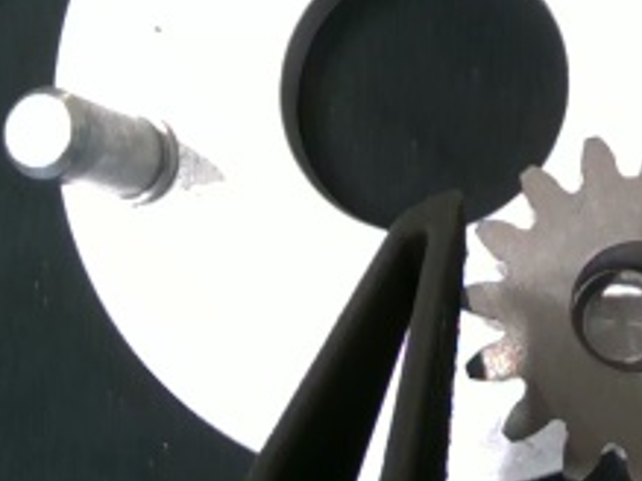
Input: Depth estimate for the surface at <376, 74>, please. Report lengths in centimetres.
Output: 17.5
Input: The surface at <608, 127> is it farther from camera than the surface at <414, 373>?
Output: yes
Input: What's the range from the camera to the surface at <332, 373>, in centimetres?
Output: 9.2
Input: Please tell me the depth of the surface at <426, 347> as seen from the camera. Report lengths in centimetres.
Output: 9.3
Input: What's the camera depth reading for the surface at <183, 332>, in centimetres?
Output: 17.6
